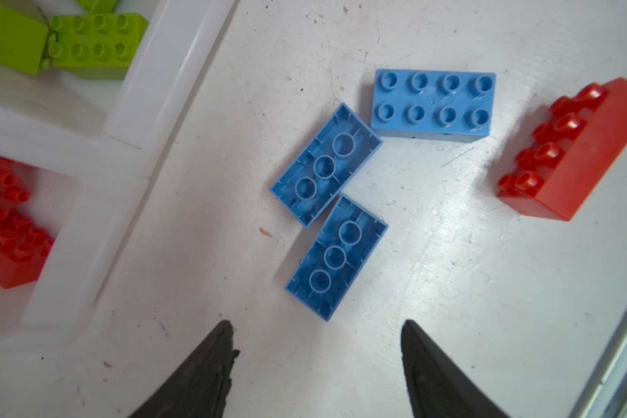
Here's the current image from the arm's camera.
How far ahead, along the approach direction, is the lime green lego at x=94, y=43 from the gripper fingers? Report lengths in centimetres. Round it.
12 centimetres.
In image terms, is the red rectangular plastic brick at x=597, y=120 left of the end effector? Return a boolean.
False
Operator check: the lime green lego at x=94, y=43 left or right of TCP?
Left.
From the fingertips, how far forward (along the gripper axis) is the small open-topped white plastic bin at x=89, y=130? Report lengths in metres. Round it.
0.07 metres.
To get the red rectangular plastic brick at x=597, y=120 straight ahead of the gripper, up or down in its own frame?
Up.
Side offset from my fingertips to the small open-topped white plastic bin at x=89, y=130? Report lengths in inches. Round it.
5 inches to the left.
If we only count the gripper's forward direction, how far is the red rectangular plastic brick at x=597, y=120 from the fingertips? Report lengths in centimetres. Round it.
5 centimetres.
